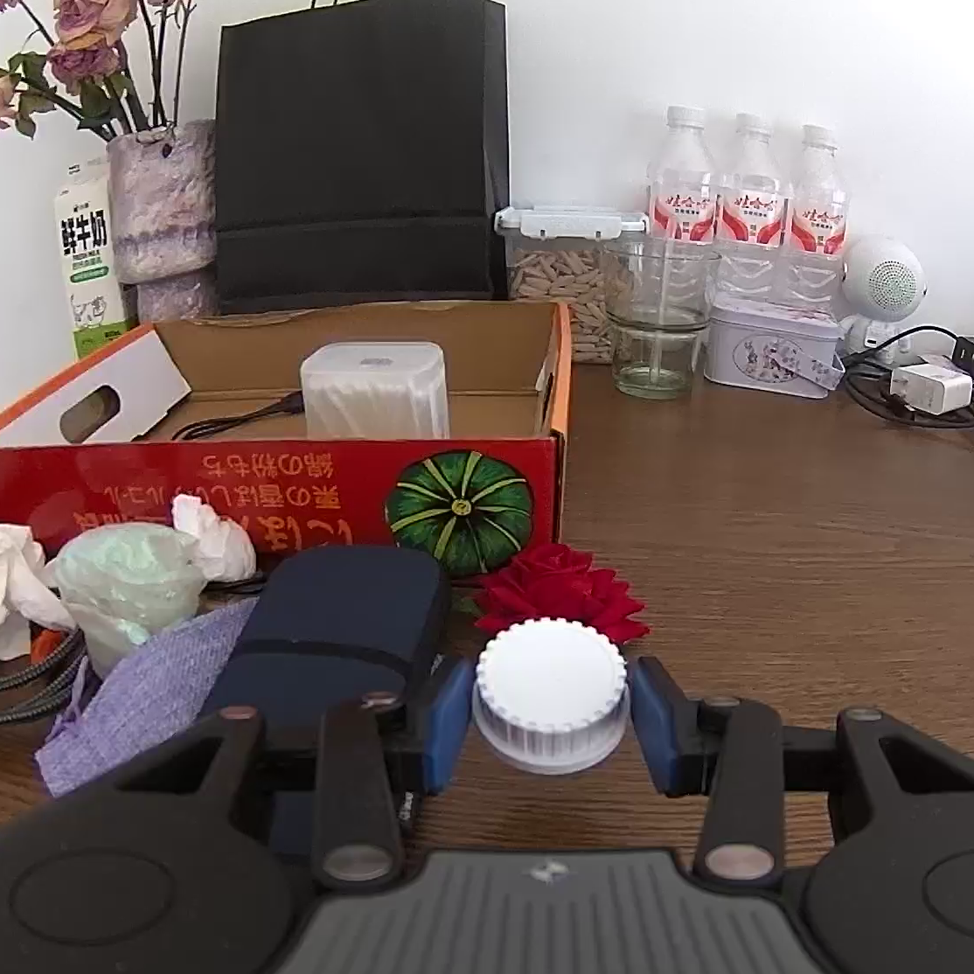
farther from camera: the red rose at pixel (x=552, y=579) or the round white ribbed cap at pixel (x=552, y=681)?

the red rose

To grasp the round white ribbed cap at pixel (x=552, y=681), what opening width is needed? Measure in millimeters. Roughly is fine. Spell it out.

thirty millimetres

Please estimate how far the box at pixel (x=86, y=452) lies from the red rose at pixel (x=552, y=579). Measure in millimeters. Roughly is fine. Spell it out.

two hundred seventeen millimetres

what depth is the box at pixel (x=86, y=452) at
Measure in millimeters. Roughly is fine. Spell it out.

two hundred thirty-eight millimetres

